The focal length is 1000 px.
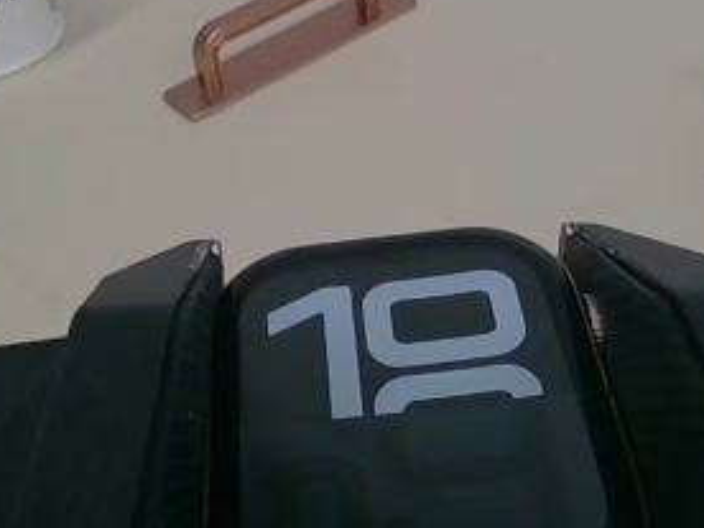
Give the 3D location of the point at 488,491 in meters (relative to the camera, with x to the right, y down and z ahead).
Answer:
(0.010, 0.017, 0.078)

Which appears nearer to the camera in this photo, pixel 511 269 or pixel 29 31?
pixel 511 269

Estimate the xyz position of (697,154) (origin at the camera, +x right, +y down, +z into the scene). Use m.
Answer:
(0.132, -0.043, 0.391)

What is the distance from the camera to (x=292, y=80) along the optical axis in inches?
18.02

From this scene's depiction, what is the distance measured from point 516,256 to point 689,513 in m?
0.03

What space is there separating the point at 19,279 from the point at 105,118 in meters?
0.10

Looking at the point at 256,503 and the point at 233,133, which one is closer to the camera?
the point at 256,503

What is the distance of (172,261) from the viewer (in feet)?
0.29

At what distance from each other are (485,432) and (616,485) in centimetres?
1.0

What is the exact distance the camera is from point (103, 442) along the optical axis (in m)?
0.07

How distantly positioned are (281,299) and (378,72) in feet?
1.23

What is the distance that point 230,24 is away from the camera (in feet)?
1.43

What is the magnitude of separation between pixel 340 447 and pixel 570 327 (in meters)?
0.02

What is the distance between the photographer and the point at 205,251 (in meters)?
0.09

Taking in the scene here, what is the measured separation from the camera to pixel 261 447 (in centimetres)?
8.2

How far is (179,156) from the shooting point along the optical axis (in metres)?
0.42

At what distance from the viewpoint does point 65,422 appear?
6.7 cm

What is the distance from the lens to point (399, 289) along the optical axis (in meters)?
0.09

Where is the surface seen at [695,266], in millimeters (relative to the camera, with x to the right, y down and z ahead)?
(28, 0, 84)

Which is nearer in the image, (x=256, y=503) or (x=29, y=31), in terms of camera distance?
(x=256, y=503)
